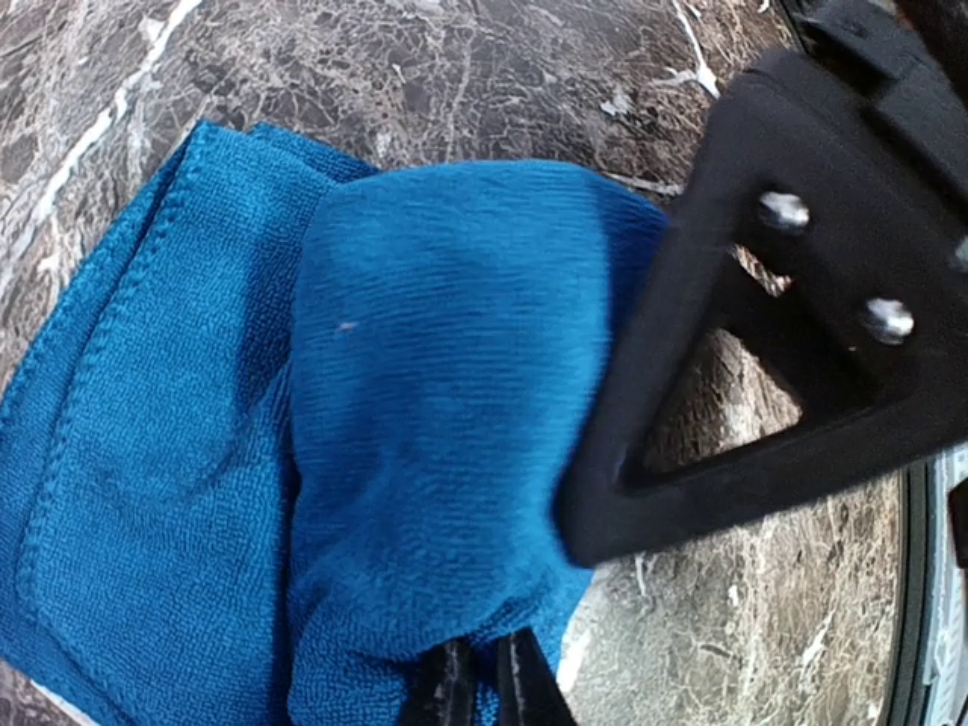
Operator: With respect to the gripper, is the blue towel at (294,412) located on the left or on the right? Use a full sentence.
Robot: Horizontally, the blue towel is offset from the gripper to the left.
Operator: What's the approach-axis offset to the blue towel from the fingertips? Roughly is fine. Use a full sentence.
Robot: Counting only the direction the gripper points, the blue towel is ahead of the jaw tips by 3 centimeters.
